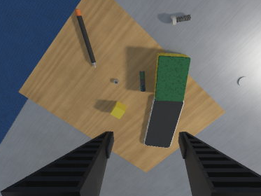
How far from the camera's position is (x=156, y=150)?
40.5 cm

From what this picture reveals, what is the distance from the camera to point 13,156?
0.450 m

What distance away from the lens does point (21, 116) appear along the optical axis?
1.269 feet

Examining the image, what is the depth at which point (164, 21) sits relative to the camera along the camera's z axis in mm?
263

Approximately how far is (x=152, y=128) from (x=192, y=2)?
0.905ft

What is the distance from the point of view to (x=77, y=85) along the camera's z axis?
0.337 meters

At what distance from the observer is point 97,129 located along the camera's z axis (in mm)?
388

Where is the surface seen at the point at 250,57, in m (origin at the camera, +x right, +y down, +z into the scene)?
(0.248, -0.082, 0.277)

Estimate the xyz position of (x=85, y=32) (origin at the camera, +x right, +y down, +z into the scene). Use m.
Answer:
(-0.079, -0.120, 0.278)

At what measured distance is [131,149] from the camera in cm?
41.0

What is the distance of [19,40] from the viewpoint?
3.377 feet

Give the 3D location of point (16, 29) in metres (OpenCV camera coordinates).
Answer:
(-0.696, -0.431, 0.997)

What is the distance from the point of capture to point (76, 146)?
42.0 centimetres
